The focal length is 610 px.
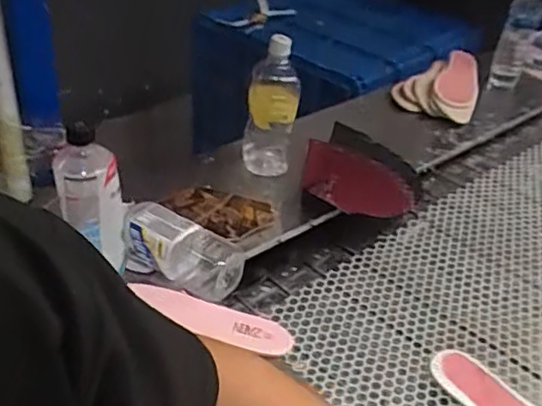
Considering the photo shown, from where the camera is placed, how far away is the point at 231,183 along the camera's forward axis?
3.472 ft

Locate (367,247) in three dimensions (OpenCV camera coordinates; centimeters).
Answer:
(14.9, 6.9, 94.5)

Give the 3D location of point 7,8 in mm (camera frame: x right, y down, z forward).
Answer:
(-257, -190, 592)

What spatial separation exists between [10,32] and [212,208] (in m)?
0.39

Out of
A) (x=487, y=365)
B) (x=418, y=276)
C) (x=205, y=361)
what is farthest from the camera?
(x=418, y=276)

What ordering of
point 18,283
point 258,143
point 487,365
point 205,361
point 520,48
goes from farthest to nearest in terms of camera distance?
point 520,48, point 258,143, point 487,365, point 205,361, point 18,283

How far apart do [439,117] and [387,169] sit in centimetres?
23.6

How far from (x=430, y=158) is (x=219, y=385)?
76.7 centimetres

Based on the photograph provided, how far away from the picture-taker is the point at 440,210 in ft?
3.28

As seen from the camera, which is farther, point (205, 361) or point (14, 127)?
point (14, 127)

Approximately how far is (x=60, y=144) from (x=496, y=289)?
2.010 ft

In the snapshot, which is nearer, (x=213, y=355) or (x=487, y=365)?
(x=213, y=355)

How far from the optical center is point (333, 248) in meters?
0.96

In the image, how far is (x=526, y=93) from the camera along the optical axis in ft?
4.28

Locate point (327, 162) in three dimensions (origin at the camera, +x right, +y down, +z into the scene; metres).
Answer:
(0.093, -0.067, 1.012)

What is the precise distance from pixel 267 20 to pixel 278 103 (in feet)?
1.88

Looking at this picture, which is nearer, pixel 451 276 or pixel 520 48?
pixel 451 276

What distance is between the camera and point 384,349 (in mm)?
804

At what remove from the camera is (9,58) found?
61.7 centimetres

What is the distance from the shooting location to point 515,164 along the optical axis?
1.12m

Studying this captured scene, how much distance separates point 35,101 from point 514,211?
2.491 ft

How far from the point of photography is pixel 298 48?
131.8 cm

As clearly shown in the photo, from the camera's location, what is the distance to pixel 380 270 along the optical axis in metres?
0.90
